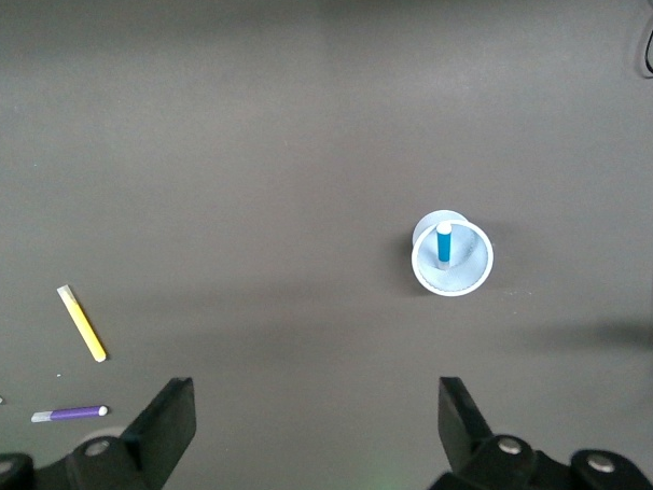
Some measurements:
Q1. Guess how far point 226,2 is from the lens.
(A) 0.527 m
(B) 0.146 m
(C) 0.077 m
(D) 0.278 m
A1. A

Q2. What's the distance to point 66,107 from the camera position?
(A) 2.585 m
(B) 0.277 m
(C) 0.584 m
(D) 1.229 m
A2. C

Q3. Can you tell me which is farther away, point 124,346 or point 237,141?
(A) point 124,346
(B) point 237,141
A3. A

